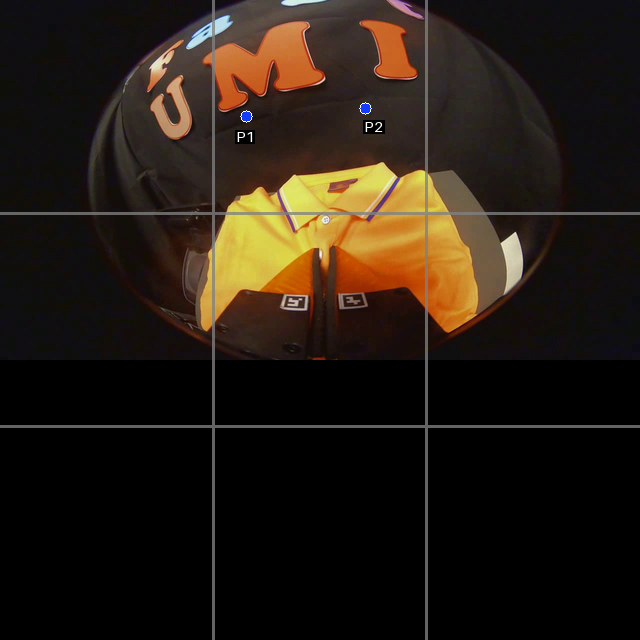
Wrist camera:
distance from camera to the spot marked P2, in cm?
50.2 centimeters

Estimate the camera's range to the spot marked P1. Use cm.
49.7 centimeters

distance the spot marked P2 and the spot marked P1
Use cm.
43.4 centimeters

